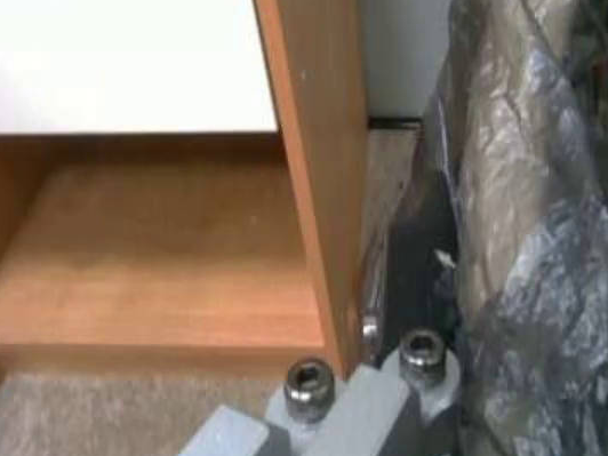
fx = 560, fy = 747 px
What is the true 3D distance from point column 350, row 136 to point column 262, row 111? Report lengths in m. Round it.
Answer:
0.24 m
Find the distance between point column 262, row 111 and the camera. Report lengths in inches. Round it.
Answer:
15 in
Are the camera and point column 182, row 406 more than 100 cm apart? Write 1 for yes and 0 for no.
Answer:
0
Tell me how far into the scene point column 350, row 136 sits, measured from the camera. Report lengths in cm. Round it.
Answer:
60 cm
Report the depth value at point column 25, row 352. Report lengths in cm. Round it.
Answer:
62 cm
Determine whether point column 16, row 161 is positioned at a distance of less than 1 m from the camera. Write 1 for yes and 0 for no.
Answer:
1
